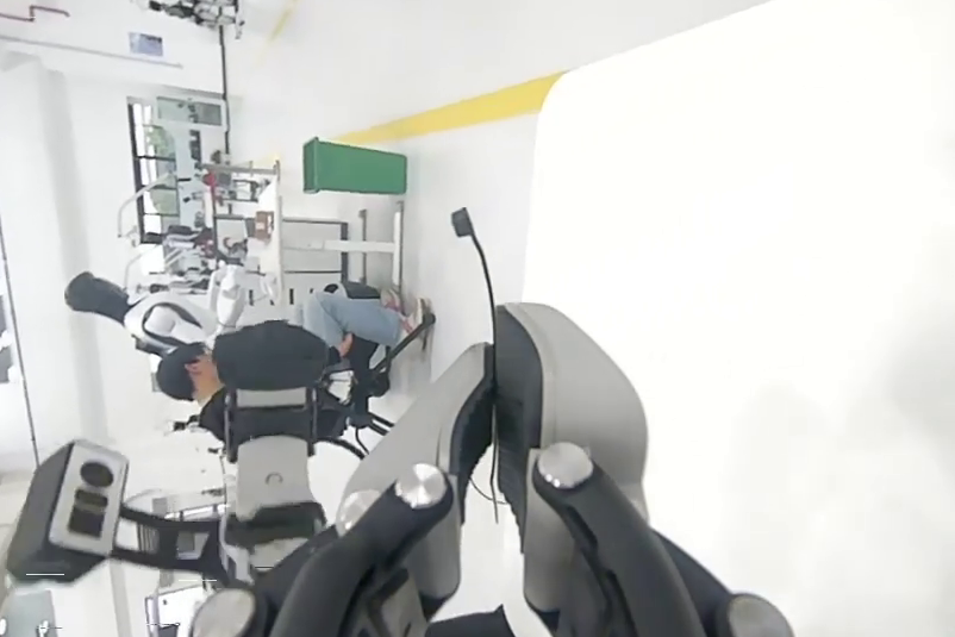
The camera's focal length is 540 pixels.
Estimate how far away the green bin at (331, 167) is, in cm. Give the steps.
Physical size ≈ 46.3 cm
Edge pixels: (302, 165), (405, 168)
Size in the image = sqrt((405 - 302)^2 + (168 - 165)^2) = 103 px
Distance = focal length * physical size / size in the image = 540 * 46.3 / 103 = 242.7 cm
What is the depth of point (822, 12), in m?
0.278
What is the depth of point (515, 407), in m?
0.112
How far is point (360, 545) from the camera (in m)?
0.077
